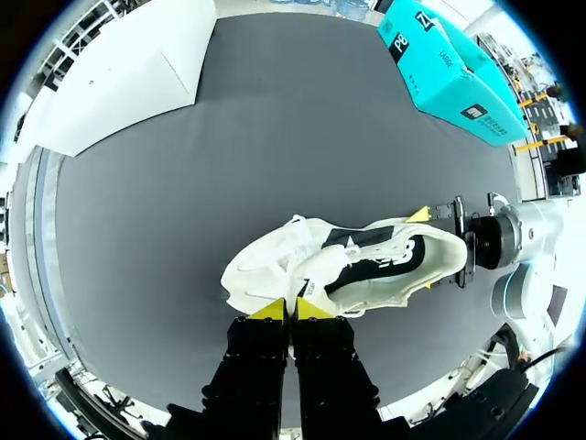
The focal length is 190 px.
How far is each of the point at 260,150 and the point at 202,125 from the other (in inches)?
3.99

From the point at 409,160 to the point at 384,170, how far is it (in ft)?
0.201

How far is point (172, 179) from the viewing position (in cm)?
23.5

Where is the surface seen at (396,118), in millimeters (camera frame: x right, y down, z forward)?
(180, -183, 263)

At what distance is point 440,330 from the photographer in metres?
0.282

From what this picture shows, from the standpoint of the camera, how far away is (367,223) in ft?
0.850

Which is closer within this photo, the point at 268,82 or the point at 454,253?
the point at 454,253

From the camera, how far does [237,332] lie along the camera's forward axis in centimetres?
8.0

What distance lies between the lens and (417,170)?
266mm

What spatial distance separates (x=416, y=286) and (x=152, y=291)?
1.214 ft

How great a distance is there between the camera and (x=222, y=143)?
9.47 inches

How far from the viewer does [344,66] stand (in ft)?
0.834

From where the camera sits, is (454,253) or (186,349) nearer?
(454,253)

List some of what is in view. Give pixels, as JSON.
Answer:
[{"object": "shoe", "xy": [274, 269]}]

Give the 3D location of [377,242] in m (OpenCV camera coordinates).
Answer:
(0.088, 0.018, 0.183)

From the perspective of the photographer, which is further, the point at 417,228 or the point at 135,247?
the point at 135,247

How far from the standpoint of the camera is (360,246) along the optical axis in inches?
7.41

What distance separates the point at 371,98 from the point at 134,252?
1.527 feet
